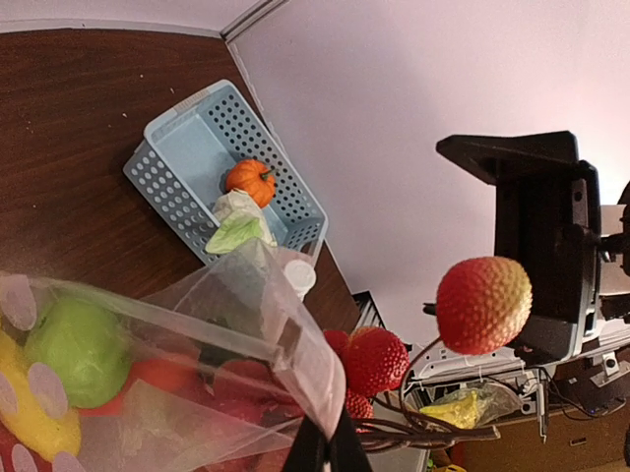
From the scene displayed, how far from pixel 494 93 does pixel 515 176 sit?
0.49 metres

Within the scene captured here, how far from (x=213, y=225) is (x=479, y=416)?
2.733 feet

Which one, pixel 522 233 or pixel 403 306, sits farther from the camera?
pixel 403 306

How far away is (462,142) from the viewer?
0.456ft

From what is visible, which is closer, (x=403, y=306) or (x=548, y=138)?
(x=548, y=138)

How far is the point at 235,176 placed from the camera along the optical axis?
1.549 feet

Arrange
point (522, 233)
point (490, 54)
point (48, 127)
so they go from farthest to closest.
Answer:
point (490, 54), point (48, 127), point (522, 233)

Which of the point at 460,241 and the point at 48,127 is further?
the point at 460,241

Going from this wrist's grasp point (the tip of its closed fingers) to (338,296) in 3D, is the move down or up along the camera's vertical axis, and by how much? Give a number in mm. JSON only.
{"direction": "down", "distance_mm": 54}

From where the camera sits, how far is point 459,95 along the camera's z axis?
1.820 feet

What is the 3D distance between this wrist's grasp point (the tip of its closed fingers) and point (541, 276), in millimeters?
145

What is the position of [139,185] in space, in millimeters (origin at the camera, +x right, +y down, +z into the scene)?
(-222, -73, 353)

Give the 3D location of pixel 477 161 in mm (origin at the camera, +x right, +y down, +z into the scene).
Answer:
(81, -44, 157)

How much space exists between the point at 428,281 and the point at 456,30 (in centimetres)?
54.8

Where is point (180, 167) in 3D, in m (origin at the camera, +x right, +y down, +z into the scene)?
(-0.201, -0.110, 0.428)

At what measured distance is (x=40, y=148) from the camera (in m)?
0.26

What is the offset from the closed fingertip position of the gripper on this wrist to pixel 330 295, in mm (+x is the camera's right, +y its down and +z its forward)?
(13, 48, 579)

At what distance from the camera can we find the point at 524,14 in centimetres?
43.9

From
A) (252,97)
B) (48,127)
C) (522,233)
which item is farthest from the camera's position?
(252,97)

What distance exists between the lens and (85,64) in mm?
317

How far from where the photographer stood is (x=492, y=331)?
0.10 m

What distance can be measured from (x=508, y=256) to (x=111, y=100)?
1.550 feet

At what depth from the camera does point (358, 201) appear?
2.346ft

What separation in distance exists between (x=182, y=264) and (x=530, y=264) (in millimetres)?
376

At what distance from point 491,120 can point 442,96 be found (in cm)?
10.6

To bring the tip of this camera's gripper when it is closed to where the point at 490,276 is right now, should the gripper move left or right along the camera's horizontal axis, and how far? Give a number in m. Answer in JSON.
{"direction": "right", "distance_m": 0.057}

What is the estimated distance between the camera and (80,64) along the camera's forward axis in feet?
1.02
